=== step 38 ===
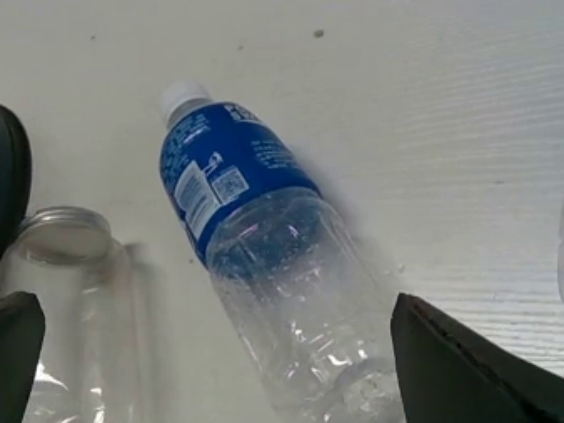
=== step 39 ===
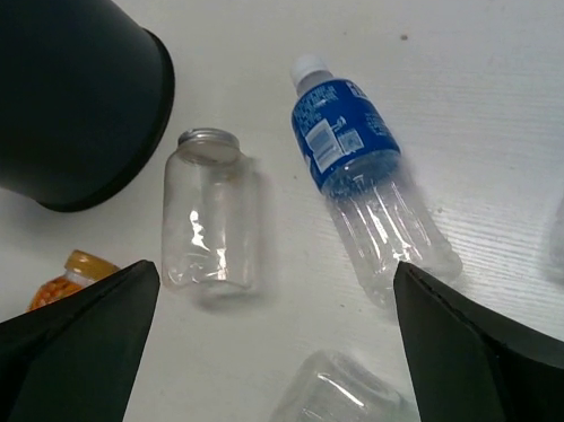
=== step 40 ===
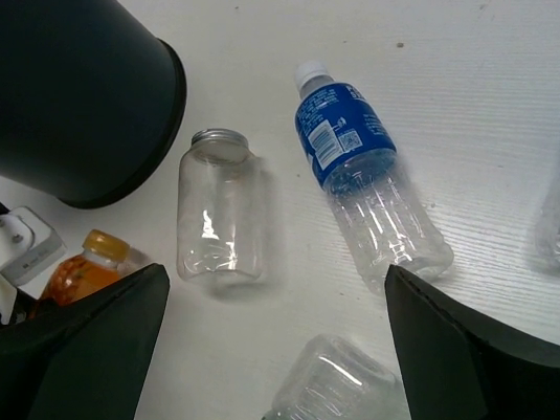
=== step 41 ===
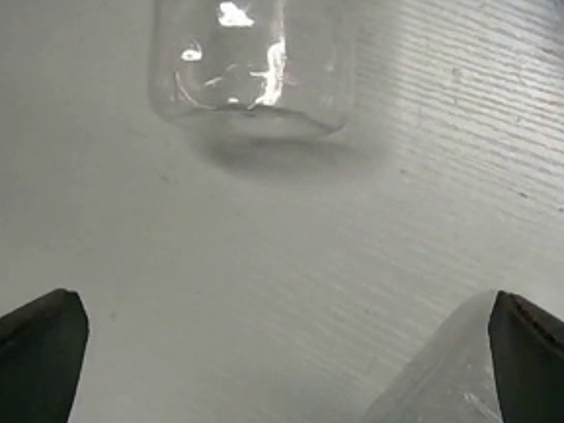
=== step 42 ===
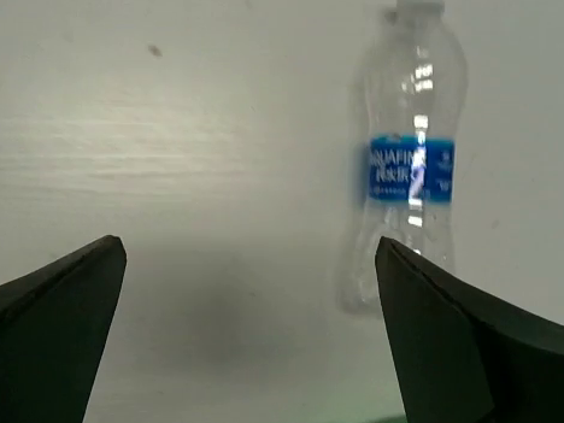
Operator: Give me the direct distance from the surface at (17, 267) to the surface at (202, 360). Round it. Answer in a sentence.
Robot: The real-world distance between the surface at (17, 267) and the surface at (202, 360) is approximately 0.14 m.
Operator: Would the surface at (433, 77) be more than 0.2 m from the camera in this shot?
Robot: yes
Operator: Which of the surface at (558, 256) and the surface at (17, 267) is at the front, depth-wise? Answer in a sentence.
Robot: Looking at the surface at (558, 256) and the surface at (17, 267), what sits nearer the lens is the surface at (17, 267).
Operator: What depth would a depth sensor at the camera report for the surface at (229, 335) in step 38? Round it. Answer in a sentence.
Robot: From the lens, the surface at (229, 335) in step 38 is about 0.33 m away.
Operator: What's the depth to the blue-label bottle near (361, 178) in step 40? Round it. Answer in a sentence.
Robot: The distance from the camera to the blue-label bottle near (361, 178) in step 40 is 0.30 m.
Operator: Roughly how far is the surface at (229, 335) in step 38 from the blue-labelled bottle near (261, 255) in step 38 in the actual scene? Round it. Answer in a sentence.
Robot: The real-world distance between the surface at (229, 335) in step 38 and the blue-labelled bottle near (261, 255) in step 38 is approximately 0.06 m.
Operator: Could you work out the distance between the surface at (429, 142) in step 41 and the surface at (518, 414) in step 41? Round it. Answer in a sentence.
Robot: The segment joining the surface at (429, 142) in step 41 and the surface at (518, 414) in step 41 has a length of 0.16 m.
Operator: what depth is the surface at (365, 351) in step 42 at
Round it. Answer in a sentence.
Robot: The camera is separated from the surface at (365, 351) in step 42 by 0.36 m.
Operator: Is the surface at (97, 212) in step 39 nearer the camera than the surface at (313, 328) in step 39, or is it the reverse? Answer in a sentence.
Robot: Between the surface at (97, 212) in step 39 and the surface at (313, 328) in step 39, the one closer to the camera is the surface at (313, 328) in step 39.
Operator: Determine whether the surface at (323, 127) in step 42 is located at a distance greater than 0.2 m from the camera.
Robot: yes
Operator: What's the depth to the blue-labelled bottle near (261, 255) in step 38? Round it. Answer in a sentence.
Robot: The z-distance from the camera to the blue-labelled bottle near (261, 255) in step 38 is 0.29 m.
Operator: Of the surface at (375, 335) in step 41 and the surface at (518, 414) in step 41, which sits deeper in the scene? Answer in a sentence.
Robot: Between the surface at (375, 335) in step 41 and the surface at (518, 414) in step 41, the object deeper in the scene is the surface at (375, 335) in step 41.
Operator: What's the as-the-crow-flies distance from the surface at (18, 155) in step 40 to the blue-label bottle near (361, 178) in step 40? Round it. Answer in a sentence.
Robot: The direct distance between the surface at (18, 155) in step 40 and the blue-label bottle near (361, 178) in step 40 works out to 0.31 m.
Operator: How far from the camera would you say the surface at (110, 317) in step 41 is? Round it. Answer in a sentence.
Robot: As far as I can tell, the surface at (110, 317) in step 41 is 0.33 m from the camera.
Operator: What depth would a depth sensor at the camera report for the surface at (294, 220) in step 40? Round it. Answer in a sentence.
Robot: Measured from the camera, the surface at (294, 220) in step 40 is 0.37 m away.
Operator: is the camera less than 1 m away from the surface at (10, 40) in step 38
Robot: yes
